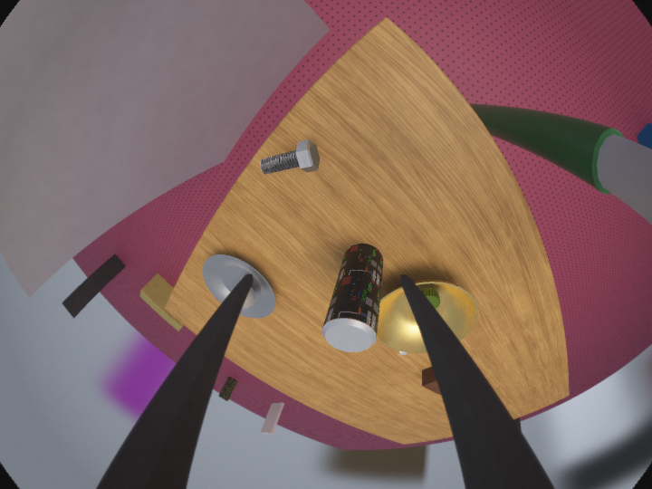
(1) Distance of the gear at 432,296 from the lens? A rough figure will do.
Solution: Approx. 0.31m
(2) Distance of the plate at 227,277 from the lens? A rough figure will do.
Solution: Approx. 0.41m
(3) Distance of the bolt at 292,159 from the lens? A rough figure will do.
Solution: Approx. 0.25m
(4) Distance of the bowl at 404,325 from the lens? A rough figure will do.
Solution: Approx. 0.37m
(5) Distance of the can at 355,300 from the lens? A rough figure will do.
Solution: Approx. 0.23m
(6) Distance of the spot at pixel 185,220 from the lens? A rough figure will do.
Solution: Approx. 1.42m
